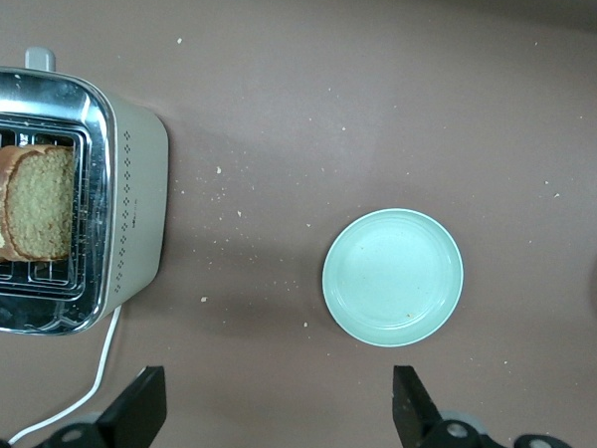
Range to pixel (540, 131) (cm)? A rough figure will do.
=> 54 cm
Need depth of pixel (550, 135) from the camera. Give it in cm. A rough figure will do.
=> 54 cm
How far does the camera sit from pixel (508, 113) (cm)? A rough figure will do.
=> 53 cm
